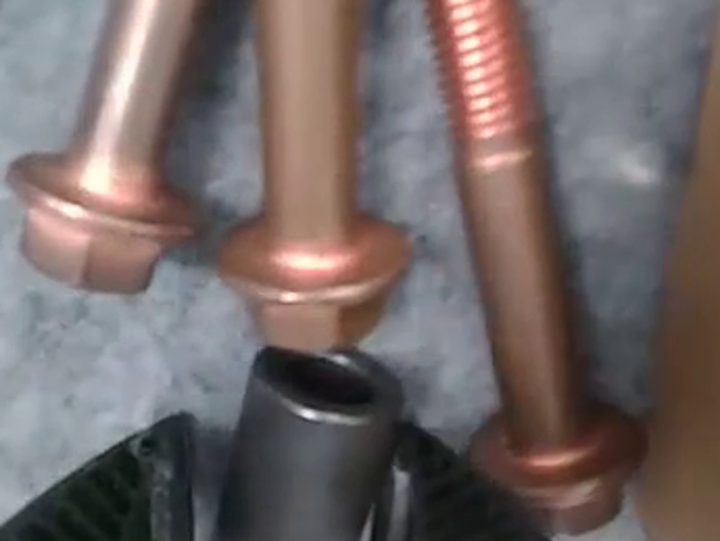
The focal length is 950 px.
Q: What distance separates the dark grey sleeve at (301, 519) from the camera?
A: 126 mm.
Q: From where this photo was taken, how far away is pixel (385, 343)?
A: 141 mm.
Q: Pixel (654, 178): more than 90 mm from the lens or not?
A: Yes.
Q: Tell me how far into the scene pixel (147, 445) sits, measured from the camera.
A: 121 mm.
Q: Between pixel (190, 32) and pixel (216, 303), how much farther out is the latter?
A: 30 mm.
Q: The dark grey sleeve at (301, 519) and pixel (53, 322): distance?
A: 44 mm.
